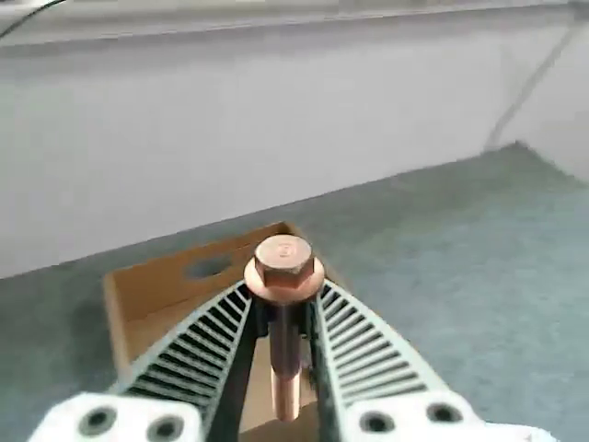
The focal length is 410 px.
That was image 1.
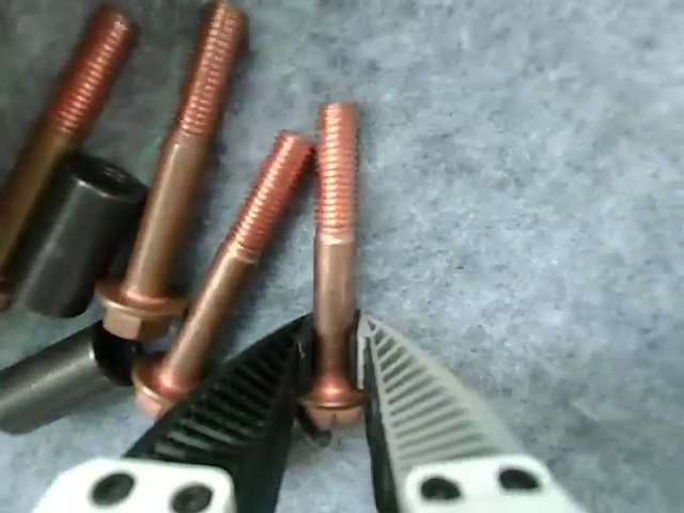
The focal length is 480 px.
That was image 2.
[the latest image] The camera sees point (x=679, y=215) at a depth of 0.11 metres.
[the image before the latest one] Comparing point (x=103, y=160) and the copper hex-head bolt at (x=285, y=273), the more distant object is point (x=103, y=160).
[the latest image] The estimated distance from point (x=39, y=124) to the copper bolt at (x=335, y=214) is 0.07 metres.
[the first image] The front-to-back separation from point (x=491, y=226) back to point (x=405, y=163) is 0.10 metres.
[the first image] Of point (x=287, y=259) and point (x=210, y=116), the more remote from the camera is point (x=210, y=116).
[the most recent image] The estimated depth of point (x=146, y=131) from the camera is 0.12 metres.
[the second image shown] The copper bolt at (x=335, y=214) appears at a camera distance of 0.11 metres.
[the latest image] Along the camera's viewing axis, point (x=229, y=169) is 0.12 metres out.
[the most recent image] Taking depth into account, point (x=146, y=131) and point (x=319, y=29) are 0.05 metres apart.
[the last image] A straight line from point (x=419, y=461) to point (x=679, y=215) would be 0.09 metres long.
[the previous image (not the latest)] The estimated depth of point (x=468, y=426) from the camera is 0.07 metres.
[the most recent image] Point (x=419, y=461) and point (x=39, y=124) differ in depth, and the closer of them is point (x=419, y=461).
